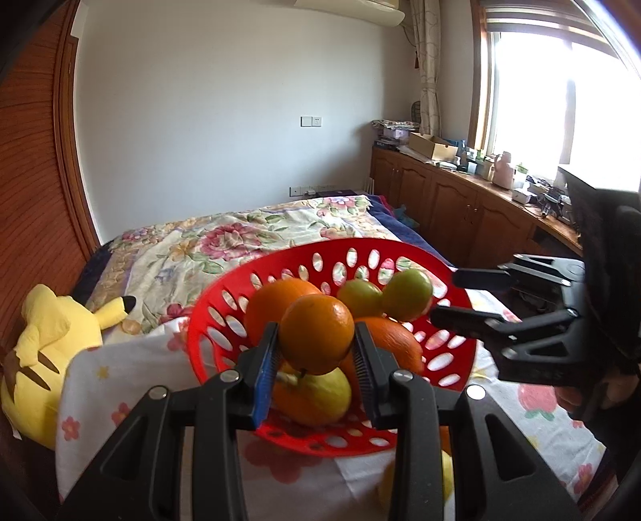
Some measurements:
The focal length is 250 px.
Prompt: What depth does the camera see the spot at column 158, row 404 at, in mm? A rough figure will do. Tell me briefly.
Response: Approximately 58 millimeters.

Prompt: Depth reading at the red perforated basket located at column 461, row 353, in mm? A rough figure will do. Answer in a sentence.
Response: I'd estimate 172 millimeters.

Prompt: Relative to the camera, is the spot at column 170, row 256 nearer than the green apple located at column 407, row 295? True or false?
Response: False

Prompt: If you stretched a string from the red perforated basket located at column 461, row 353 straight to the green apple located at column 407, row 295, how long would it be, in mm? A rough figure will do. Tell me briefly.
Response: About 76 millimeters, straight-line.

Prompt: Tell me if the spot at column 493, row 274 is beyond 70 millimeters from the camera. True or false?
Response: True

